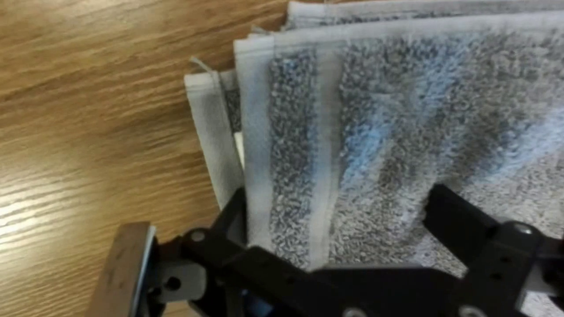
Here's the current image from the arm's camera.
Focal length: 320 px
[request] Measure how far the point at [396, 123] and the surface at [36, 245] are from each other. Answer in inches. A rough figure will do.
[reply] roughly 7 inches
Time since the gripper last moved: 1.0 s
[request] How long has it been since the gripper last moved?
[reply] 1.0 s
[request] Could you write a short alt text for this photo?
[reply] A robot gripper reaches over grey cloth lying on a shiny wood-grain surface.
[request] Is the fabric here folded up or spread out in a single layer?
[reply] It looks folded, with layers stacked on top of each other.
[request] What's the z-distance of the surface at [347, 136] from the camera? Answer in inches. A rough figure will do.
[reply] roughly 5 inches
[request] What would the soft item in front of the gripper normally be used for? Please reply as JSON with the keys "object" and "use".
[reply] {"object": "towel", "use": "drying or wiping things"}
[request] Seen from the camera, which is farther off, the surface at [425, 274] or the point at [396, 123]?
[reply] the point at [396, 123]
